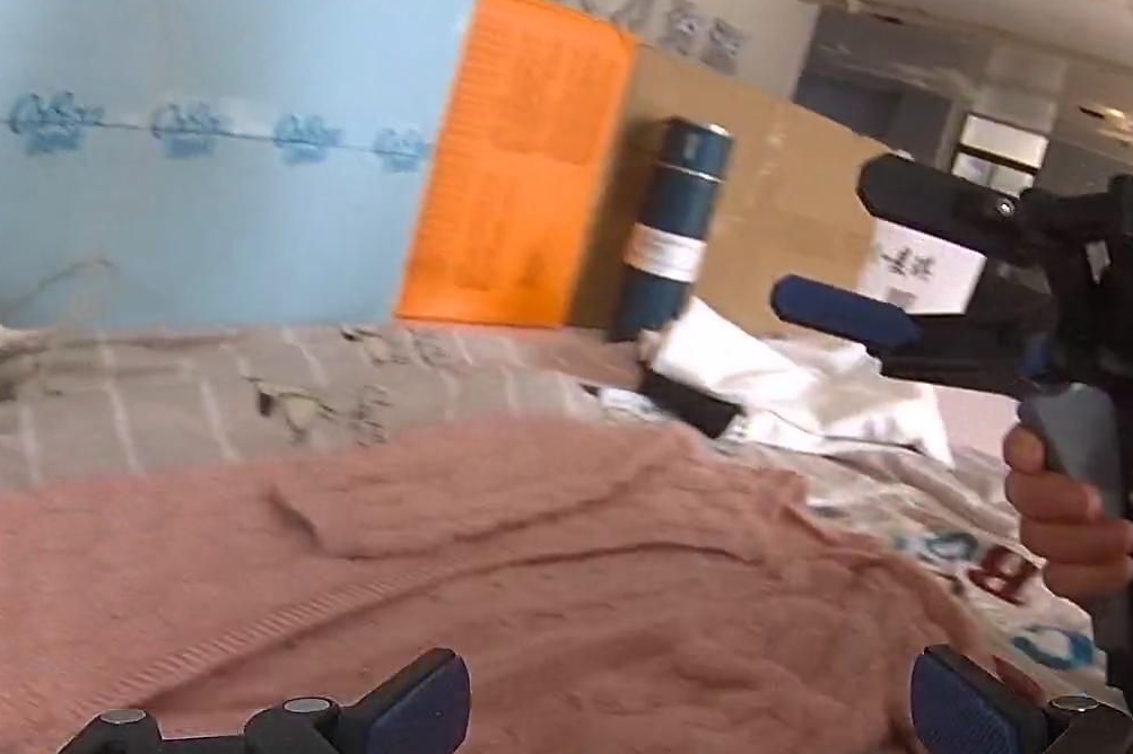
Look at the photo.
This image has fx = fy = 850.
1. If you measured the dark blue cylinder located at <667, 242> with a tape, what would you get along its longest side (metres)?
Estimated 0.195 m.
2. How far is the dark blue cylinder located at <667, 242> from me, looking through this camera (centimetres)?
Somewhere near 73.9 cm.
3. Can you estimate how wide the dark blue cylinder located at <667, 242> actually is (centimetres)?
About 6.4 cm.
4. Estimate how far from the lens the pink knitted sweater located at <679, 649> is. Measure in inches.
Around 10.9 in.
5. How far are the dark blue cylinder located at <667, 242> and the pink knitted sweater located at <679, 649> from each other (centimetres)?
About 53.0 cm apart.
